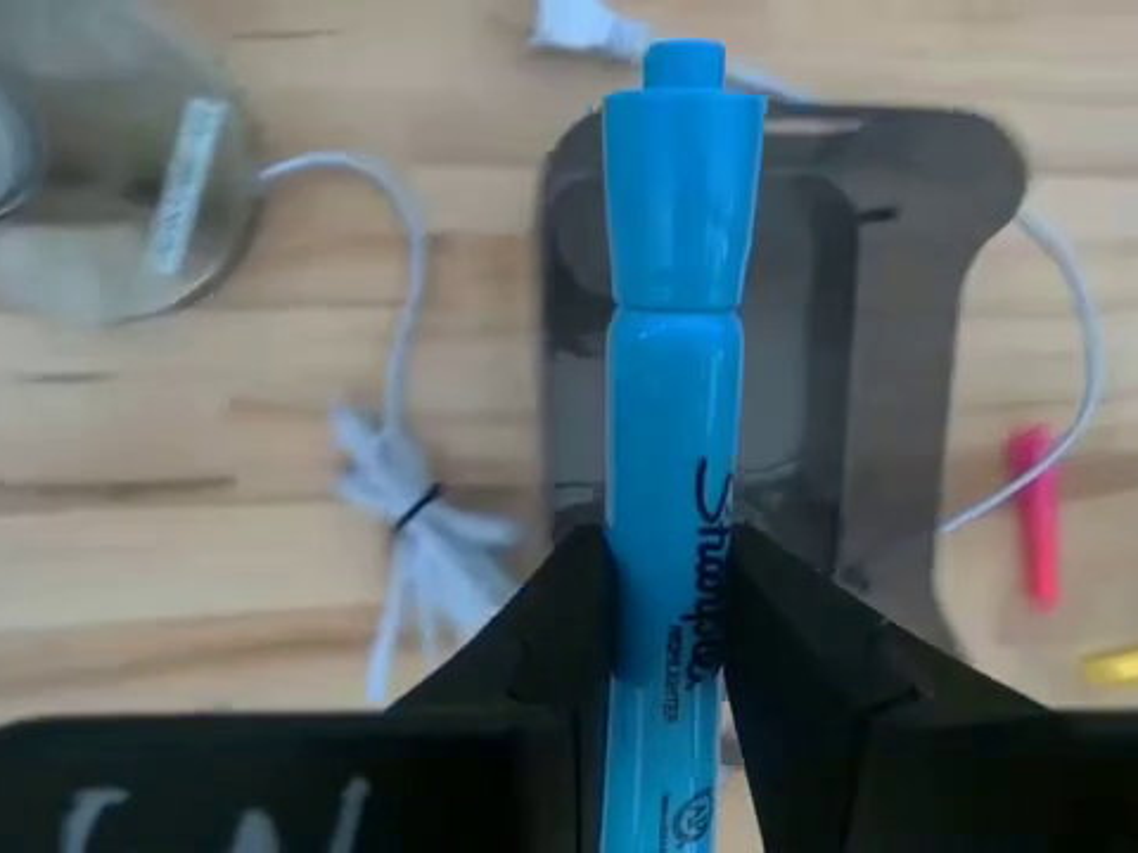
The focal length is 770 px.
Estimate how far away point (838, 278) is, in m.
0.294
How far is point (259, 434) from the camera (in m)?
0.272
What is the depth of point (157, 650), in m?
0.286
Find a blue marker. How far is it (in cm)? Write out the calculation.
Pixel: (676, 356)
Edges: (607, 446), (737, 446)
Span in the image = 737 - 607 = 130 px
True span ≈ 1.5 cm
Depth = focal length · true span / span in the image = 770 · 1.5 / 130 = 8.9 cm
